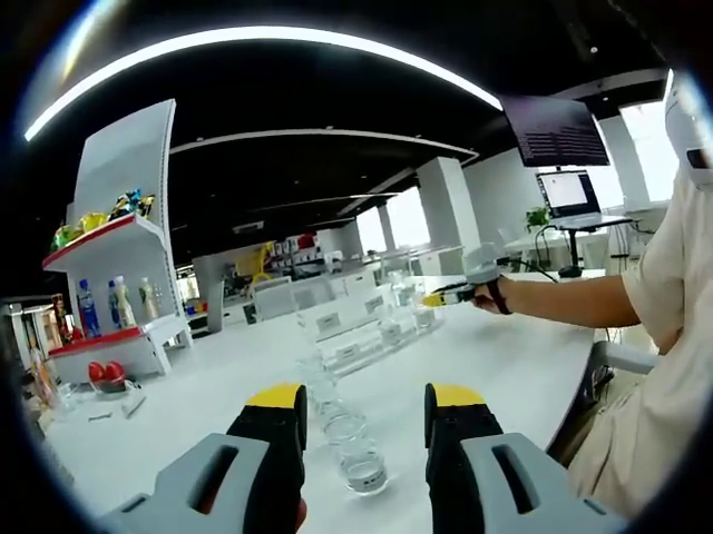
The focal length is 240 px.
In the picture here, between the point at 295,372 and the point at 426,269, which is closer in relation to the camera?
the point at 295,372

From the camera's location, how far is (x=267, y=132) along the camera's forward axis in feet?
7.768

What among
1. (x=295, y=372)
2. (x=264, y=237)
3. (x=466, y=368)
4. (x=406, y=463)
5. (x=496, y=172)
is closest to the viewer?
(x=406, y=463)

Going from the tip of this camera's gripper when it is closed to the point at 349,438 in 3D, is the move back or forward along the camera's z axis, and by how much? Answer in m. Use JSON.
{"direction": "forward", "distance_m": 0.023}

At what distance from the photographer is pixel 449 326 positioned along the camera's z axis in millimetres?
537

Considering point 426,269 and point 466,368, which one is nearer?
point 466,368

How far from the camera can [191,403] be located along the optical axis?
1.113 ft

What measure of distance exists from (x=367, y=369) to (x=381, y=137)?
11.817 ft

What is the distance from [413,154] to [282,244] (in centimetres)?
365.3

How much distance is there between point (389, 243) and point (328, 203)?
1.866m

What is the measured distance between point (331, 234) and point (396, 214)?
1.677 m

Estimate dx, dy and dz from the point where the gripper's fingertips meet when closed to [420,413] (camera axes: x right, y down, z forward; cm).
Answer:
(7.7, 13.6, 13.8)

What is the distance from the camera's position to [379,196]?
5.552 meters

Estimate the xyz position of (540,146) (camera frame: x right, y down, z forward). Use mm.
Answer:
(724, -511, 657)

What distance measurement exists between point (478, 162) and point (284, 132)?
14.414ft

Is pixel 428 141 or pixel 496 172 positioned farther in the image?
pixel 496 172

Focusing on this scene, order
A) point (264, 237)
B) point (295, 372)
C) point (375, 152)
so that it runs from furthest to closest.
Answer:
point (264, 237) > point (375, 152) > point (295, 372)

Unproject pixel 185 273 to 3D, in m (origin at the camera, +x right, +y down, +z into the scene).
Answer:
(-4.304, 0.051, 4.496)

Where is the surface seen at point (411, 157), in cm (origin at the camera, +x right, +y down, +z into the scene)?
(97.9, -233.5, 437.8)

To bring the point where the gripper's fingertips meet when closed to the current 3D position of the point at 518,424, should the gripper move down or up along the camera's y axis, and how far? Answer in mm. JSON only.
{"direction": "down", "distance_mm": 120}

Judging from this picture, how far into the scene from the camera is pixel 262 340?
75.9cm

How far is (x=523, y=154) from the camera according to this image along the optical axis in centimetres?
68.7

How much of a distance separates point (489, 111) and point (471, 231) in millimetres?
2429

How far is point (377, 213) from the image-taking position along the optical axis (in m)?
5.882

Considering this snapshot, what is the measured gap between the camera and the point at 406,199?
17.855 ft

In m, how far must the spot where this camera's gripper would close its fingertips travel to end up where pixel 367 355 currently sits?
0.354

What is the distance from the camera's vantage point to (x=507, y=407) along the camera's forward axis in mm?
213
